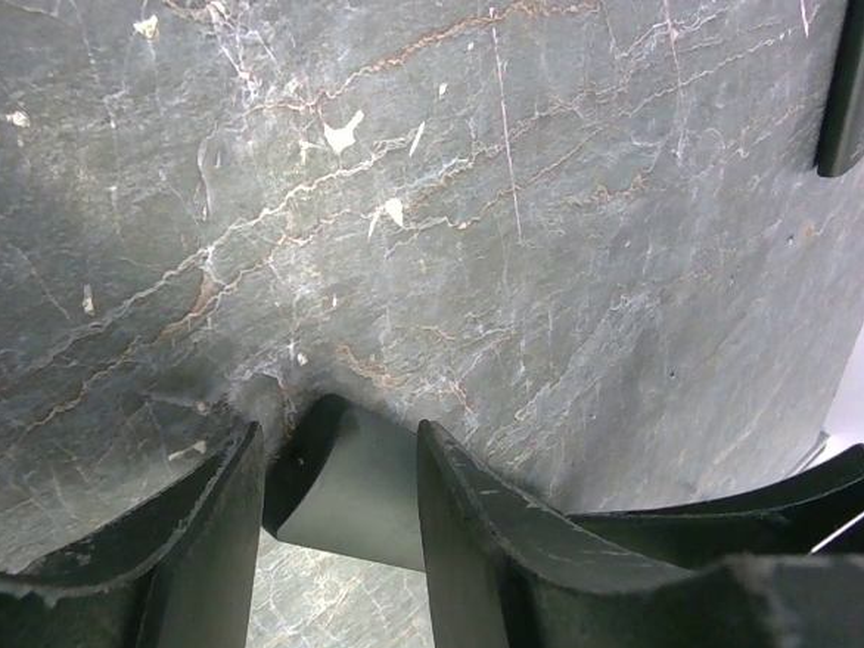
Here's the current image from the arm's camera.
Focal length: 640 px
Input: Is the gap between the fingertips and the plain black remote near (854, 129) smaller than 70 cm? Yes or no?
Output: yes
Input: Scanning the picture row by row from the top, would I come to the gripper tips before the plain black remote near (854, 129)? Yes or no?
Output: no
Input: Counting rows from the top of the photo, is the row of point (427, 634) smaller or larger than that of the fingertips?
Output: larger
